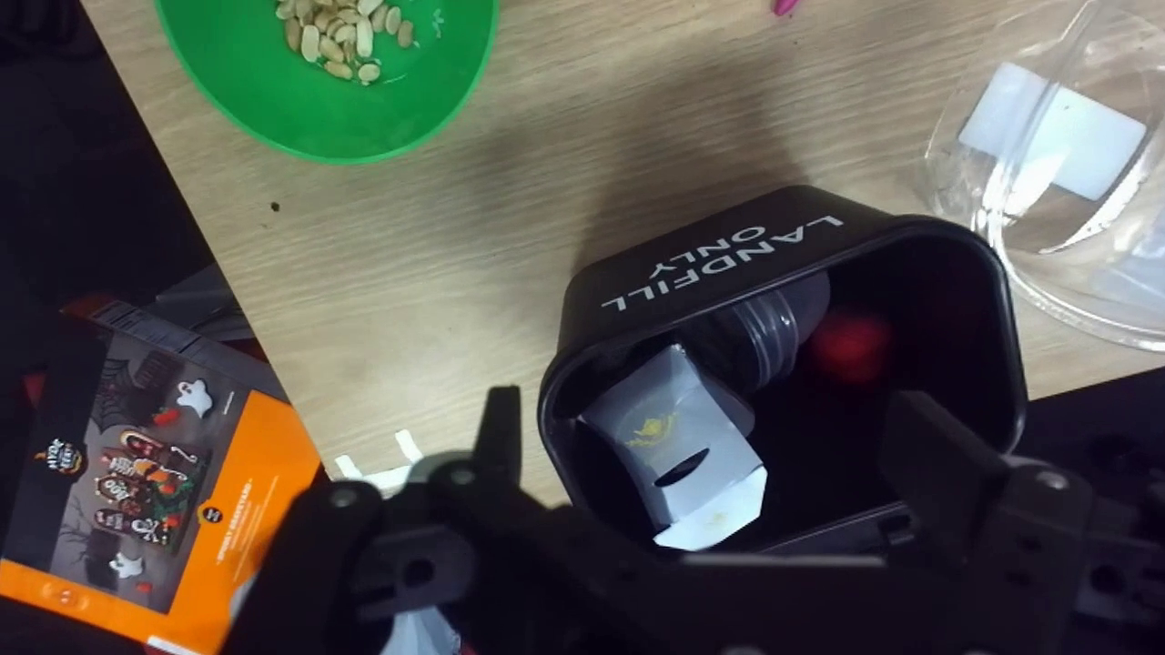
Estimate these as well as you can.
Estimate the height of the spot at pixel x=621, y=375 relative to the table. It's 4.7 in up.
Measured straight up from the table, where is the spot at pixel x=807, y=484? Its height is 5.9 in.
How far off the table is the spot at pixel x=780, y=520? Its height is 6.6 in.
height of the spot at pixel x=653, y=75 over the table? It's 0.0 in up.
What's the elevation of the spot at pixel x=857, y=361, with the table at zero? It's 3.4 in up.
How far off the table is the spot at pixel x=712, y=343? It's 3.7 in up.
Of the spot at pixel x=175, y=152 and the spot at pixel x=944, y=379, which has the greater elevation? It's the spot at pixel x=944, y=379.
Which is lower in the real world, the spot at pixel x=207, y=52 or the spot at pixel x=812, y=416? It's the spot at pixel x=207, y=52.
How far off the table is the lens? It's 15.7 in up.
